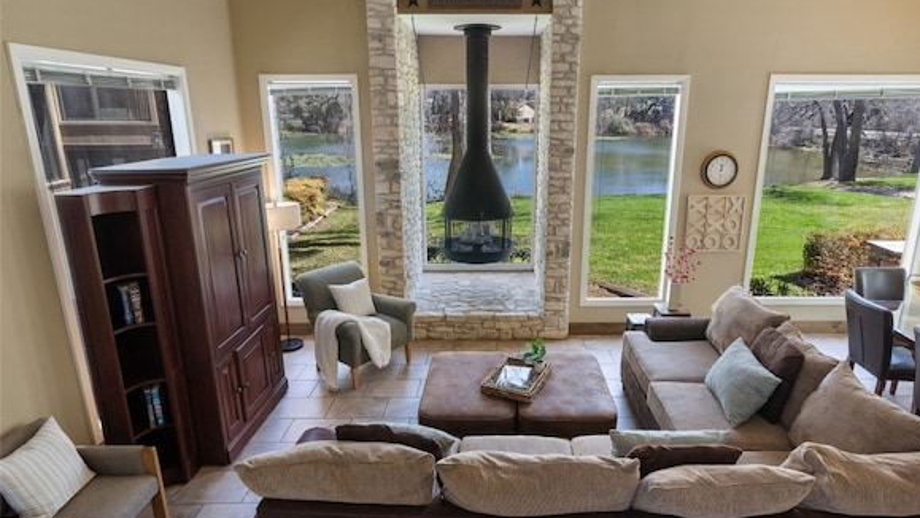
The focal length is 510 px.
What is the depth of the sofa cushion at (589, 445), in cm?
306.2
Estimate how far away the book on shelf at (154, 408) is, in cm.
324.2
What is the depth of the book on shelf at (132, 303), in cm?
304.3
